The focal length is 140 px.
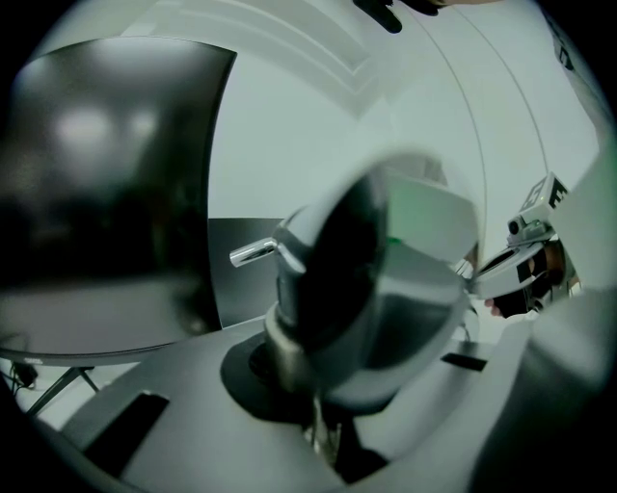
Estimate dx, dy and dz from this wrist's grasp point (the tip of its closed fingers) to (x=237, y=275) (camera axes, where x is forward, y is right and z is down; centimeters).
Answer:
(17.3, -15.7, 1.1)

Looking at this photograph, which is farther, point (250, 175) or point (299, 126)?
point (299, 126)

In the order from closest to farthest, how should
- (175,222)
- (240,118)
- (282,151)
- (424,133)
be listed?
(175,222) → (240,118) → (282,151) → (424,133)

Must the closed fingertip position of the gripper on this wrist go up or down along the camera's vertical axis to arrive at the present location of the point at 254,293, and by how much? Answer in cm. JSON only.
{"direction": "down", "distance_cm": 5.8}

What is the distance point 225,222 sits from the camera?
0.25 meters

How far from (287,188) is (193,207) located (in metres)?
0.31

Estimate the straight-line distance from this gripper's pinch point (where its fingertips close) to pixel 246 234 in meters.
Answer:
0.23

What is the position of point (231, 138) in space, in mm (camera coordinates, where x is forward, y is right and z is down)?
(275, -183, -254)

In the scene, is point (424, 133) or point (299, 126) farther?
point (424, 133)

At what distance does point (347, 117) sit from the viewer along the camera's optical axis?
0.53 meters

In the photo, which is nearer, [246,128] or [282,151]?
[246,128]

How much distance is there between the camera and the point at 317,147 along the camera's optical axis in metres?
0.45

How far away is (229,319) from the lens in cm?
28.3

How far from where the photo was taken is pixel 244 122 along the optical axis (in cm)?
28.4

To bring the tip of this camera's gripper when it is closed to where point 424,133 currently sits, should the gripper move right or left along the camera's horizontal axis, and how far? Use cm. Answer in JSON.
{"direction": "right", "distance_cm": 50.8}

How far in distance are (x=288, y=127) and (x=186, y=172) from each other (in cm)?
39.2

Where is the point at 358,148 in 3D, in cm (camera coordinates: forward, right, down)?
(60.3, 23.4, -46.3)

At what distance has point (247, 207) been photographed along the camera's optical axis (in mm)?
329

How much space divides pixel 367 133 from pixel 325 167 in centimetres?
38.0

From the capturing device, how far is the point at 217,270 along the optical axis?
253 mm

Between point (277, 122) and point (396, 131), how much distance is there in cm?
56.7

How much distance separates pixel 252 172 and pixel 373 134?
63.6 centimetres

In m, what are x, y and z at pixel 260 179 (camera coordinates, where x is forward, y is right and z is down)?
(0.341, -0.123, -0.167)

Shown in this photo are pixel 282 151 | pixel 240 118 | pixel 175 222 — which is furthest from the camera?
pixel 282 151

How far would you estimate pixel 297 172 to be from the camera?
0.41m

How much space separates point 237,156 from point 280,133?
15.0 cm

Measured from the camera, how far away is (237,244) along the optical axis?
27.4 cm
